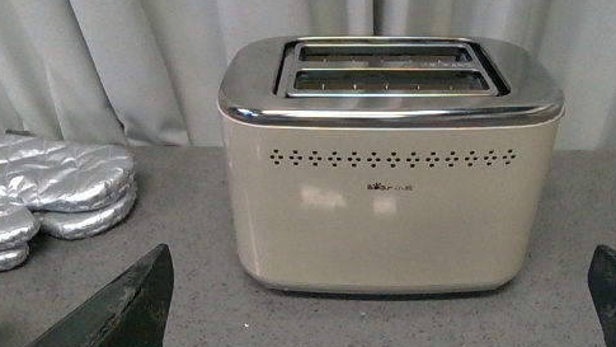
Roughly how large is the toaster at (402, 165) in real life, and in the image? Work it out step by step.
True size: about 23.3 cm
Edges: (227, 165), (548, 165)
Size in the image = 548 - 227 = 321 px
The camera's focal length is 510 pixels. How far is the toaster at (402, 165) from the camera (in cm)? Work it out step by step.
Distance from the camera = focal length * true size / size in the image = 510 * 23.3 / 321 = 37.0 cm
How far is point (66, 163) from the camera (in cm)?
54.6
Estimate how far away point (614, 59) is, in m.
0.576
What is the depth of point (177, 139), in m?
0.651
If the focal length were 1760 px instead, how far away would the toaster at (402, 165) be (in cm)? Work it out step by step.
Distance from the camera = focal length * true size / size in the image = 1760 * 23.3 / 321 = 127.8 cm
